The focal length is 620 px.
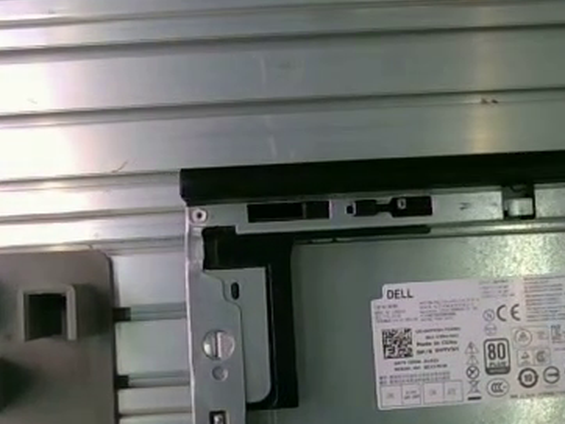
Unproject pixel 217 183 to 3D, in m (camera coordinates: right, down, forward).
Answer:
(-0.021, -0.009, 0.200)

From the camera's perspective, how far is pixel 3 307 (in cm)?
35.0

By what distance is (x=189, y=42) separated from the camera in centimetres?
37.9

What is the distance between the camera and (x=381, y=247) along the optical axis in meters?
0.211

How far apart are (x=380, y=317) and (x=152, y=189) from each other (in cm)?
20.0

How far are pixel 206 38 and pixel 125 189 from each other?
0.339ft

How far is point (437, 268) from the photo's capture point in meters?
0.212

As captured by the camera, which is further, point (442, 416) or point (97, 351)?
point (97, 351)

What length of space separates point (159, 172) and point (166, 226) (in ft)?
0.108

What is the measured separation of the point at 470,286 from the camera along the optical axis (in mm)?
212

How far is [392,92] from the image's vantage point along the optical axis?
38.3 centimetres

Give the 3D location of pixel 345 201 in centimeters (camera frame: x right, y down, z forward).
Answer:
(2.0, -0.3, 20.3)

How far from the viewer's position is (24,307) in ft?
1.024

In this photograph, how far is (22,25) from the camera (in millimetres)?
375

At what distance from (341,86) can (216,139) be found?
0.268ft

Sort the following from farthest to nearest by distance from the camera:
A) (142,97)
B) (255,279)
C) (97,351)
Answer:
(142,97) → (97,351) → (255,279)

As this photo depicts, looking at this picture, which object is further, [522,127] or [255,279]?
[522,127]

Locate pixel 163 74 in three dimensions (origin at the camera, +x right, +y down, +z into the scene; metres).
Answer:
(-0.072, -0.082, 0.376)

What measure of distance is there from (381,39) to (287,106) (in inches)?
2.77

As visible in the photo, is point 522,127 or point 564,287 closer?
point 564,287

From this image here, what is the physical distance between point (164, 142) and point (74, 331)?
125mm

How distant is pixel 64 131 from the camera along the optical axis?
1.211 ft

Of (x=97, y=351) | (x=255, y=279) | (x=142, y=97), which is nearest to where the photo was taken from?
(x=255, y=279)
